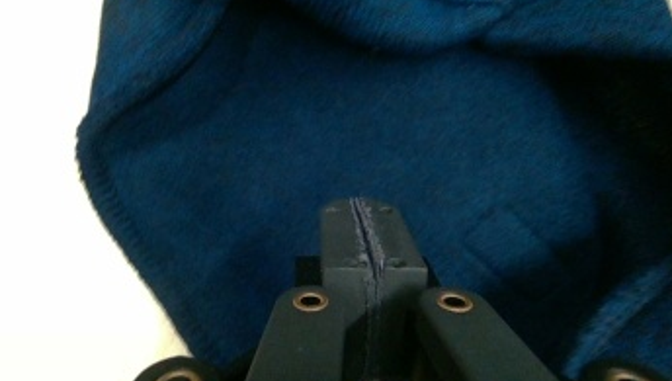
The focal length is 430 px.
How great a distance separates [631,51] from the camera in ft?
0.408

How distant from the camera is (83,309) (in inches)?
5.25

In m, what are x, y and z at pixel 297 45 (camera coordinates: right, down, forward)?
(-0.015, -0.054, 0.161)

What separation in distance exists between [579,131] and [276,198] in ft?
0.372

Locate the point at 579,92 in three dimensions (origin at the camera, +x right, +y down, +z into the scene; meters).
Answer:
(0.089, -0.036, 0.160)

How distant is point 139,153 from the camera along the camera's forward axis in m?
0.146

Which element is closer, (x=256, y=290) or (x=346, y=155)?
(x=256, y=290)

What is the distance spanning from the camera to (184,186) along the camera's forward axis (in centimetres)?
14.6

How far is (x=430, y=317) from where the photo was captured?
68 mm

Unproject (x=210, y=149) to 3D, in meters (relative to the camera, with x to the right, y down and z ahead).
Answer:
(-0.045, -0.014, 0.149)

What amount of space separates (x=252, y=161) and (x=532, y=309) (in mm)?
105

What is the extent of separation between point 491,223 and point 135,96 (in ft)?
0.412

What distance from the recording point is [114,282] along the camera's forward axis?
137 millimetres

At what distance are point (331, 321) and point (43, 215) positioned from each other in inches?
4.86

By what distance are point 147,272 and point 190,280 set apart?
0.014 metres

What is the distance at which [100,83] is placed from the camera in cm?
14.1

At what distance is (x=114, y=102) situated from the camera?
13.8cm

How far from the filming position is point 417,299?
0.243 feet

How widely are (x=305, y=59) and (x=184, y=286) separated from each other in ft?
0.303
